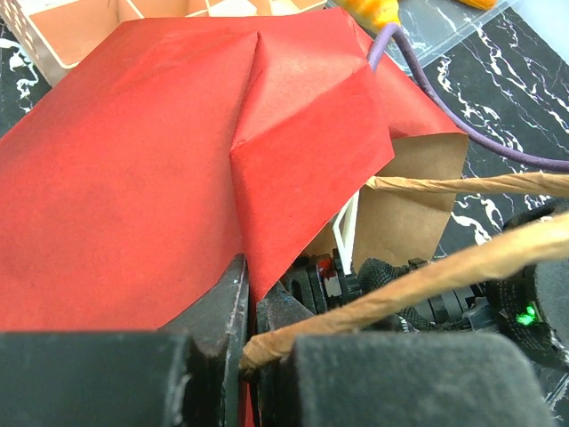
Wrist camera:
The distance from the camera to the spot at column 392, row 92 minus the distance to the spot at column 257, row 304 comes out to 4 in.
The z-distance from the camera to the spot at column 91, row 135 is 7 in.
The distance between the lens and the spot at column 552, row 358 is 6 in.
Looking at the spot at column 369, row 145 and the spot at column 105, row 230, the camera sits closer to the spot at column 369, row 145.
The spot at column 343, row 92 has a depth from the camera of 6 in.
